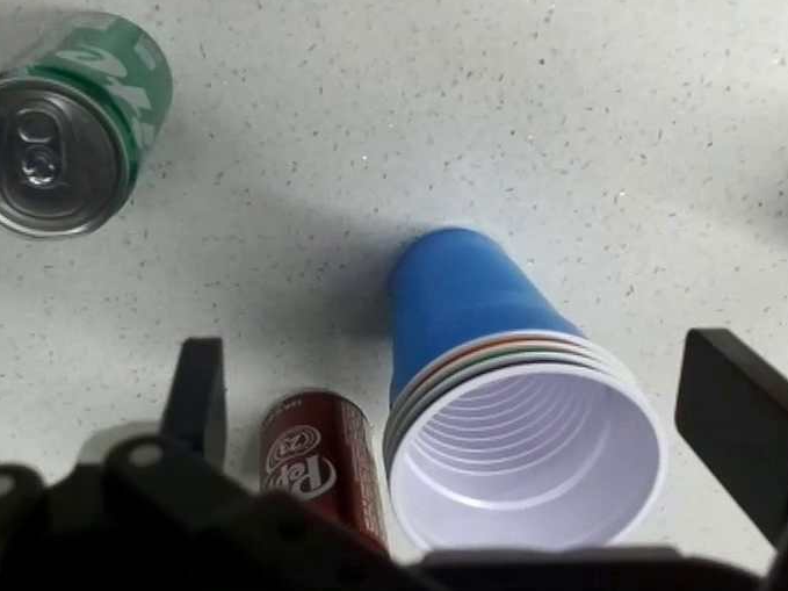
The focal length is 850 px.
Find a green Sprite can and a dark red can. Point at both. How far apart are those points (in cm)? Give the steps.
Green Sprite can: at (66, 114), depth ≈ 26.2 cm
Dark red can: at (313, 435), depth ≈ 40.2 cm
Difference in the image plane ≈ 14.8 cm
Depth difference = 40.2 − 26.2 = 14.0 cm
Distance = √(difference in the image plane² + depth difference²) = √(14.8² + 14.0²) = 20.4 cm
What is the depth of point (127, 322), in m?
0.42
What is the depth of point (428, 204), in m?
0.39
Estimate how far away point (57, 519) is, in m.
0.11
